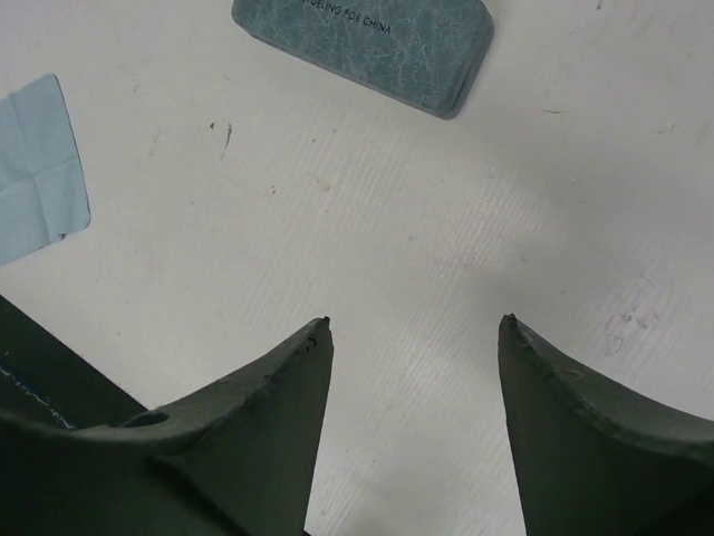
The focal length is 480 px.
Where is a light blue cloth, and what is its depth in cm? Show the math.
Position in the image: (15, 142)
Edge pixels: (3, 100), (42, 247)
Apparent size = sqrt((42 - 3)^2 + (247 - 100)^2) = 152 px
Physical size: about 13.2 cm
Distance = focal length * physical size / apparent size = 480 * 13.2 / 152 = 41.7 cm
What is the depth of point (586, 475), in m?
0.070
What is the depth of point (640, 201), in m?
0.277
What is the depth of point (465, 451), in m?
0.317
